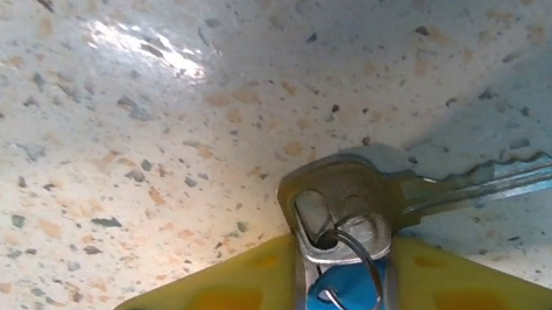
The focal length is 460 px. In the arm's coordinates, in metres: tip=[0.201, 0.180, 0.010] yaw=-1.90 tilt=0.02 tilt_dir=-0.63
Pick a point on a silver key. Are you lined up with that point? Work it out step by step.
Silver key: at (431, 187)
Spot straight below the gripper: (346, 261)
Error right in the picture ≈ 0.017 m
Error up in the picture ≈ 0.018 m
Picture right, in the arm's axes = (cos(yaw), sin(yaw)) = (cos(-1.90), sin(-1.90)) = (-0.323, -0.946)
Picture up, in the arm's axes = (-sin(yaw), cos(yaw)) = (0.946, -0.323)
Move = error right * picture right + error up * picture up = 0.017 * (-0.323, -0.946) + 0.018 * (0.946, -0.323) = (0.012, -0.022) m
Goal = tip + move = (0.201, 0.180) + (0.012, -0.022) = (0.213, 0.158) m
Length of the move = sqrt(0.012^2 + (-0.022)^2) = 0.025 m
Lined up (within 0.02 m)? 0.025 >= 0.02, so no
